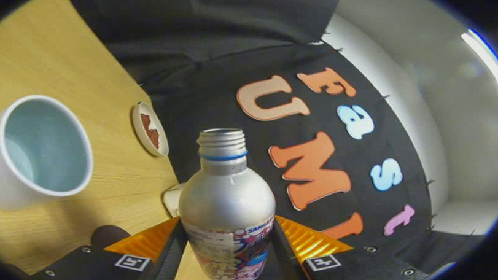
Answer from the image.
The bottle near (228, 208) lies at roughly 10.3 cm from the camera.
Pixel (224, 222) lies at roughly 10.1 cm from the camera.
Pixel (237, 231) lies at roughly 10.3 cm from the camera.
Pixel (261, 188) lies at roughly 11.9 cm from the camera.
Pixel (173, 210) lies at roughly 42.7 cm from the camera.
